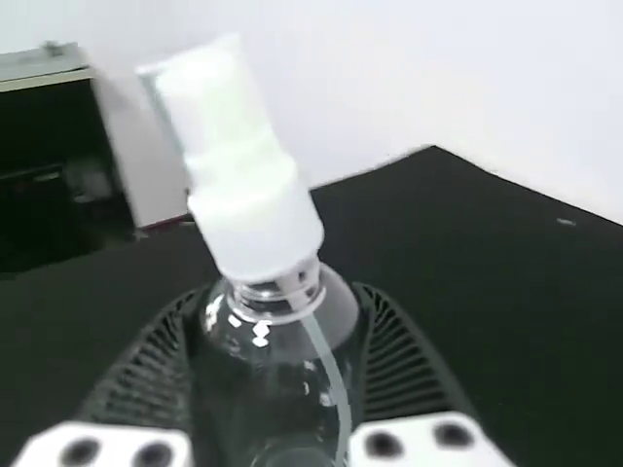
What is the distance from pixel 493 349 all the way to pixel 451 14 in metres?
0.363

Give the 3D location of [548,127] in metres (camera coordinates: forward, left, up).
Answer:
(0.421, -0.231, 0.097)

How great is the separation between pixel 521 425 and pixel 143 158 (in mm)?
1512

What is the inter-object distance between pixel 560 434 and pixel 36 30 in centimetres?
158.6

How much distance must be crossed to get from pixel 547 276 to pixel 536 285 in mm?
13

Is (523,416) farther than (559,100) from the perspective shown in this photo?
No

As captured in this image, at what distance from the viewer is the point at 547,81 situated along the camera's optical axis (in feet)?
1.332

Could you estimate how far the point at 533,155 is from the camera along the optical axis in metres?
0.444

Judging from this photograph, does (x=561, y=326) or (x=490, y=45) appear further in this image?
(x=490, y=45)

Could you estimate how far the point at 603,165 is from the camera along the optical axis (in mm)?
387

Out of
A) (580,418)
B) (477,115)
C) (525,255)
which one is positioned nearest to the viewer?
(580,418)

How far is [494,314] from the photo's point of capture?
291mm

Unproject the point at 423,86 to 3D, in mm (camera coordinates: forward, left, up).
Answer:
(525, -141, 171)

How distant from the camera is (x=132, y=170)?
5.055 ft

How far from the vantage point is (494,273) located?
0.324 meters

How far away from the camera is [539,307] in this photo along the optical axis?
29.1cm

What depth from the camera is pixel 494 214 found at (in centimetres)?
38.7
